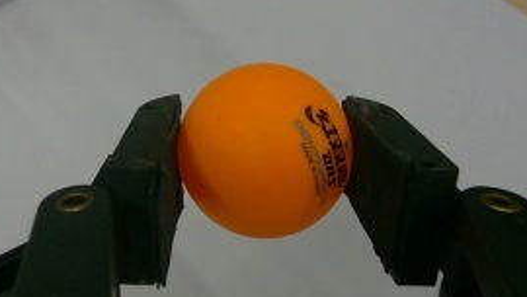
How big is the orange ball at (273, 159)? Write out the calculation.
True size ~ 3.5 cm
Opposite edges: (203, 89), (326, 212)
Size in pixels = sqrt((326 - 203)**2 + (212 - 89)**2) = 174 px
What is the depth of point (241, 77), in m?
0.09
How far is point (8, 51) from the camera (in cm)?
22.8
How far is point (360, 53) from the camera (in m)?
0.24
